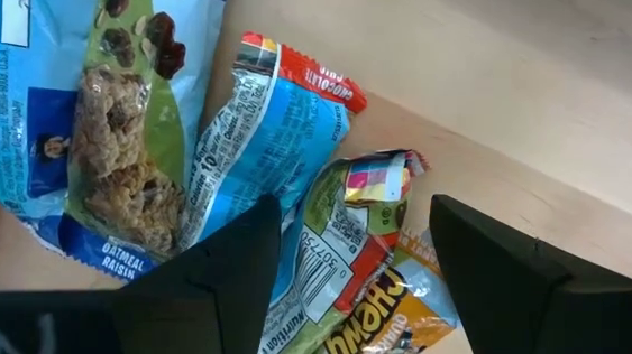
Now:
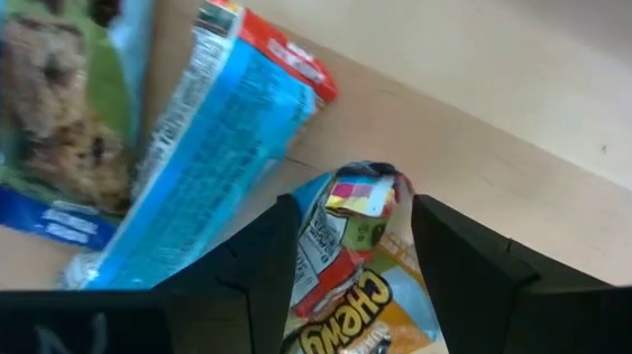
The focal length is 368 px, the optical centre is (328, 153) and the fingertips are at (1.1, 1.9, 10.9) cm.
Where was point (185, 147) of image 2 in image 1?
[233, 182]
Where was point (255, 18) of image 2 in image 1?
[290, 52]
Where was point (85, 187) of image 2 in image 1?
[137, 227]
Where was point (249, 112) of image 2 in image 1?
[294, 143]
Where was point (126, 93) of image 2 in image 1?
[183, 140]
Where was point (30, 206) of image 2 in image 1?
[93, 241]
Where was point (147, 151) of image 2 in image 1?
[198, 190]
